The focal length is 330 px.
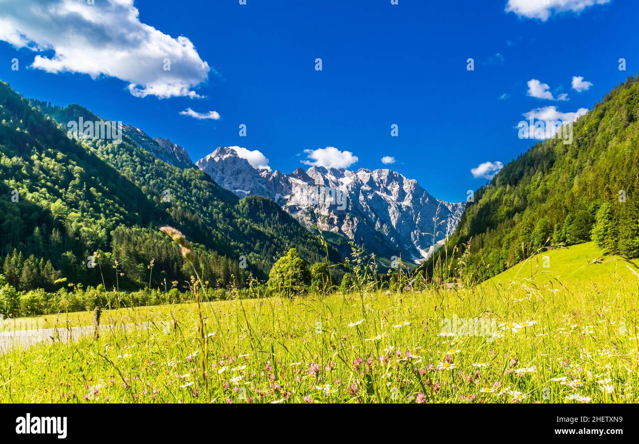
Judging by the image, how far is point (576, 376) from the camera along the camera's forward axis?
2.95 m

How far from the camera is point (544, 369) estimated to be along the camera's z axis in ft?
9.59

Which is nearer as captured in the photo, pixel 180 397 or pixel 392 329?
pixel 180 397

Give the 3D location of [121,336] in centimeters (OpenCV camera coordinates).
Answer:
(-379, 219, 641)

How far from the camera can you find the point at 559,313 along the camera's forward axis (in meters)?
5.88

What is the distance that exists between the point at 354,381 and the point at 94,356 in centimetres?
455

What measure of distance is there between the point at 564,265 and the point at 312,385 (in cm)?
8705

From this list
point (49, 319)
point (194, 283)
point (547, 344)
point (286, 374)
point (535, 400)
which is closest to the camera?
point (194, 283)

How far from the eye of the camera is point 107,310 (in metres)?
6.16

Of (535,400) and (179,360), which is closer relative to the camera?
(535,400)

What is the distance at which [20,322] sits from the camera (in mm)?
10675

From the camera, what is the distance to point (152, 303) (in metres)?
7.23

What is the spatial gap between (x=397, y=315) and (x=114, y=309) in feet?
22.7

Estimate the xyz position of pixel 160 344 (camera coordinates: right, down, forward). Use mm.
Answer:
(-2582, 1986, 5439)

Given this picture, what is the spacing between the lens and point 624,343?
3.76m

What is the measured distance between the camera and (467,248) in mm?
4812

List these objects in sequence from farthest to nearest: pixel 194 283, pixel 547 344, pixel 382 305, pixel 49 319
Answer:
1. pixel 49 319
2. pixel 382 305
3. pixel 547 344
4. pixel 194 283

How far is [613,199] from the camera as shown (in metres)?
77.8

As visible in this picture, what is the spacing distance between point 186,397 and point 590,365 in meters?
3.76

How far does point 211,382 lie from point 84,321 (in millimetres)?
6373

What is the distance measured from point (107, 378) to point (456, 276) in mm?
5779

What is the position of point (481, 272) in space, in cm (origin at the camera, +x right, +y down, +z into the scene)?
(321, 99, 661)

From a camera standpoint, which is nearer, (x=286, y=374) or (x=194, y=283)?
(x=194, y=283)
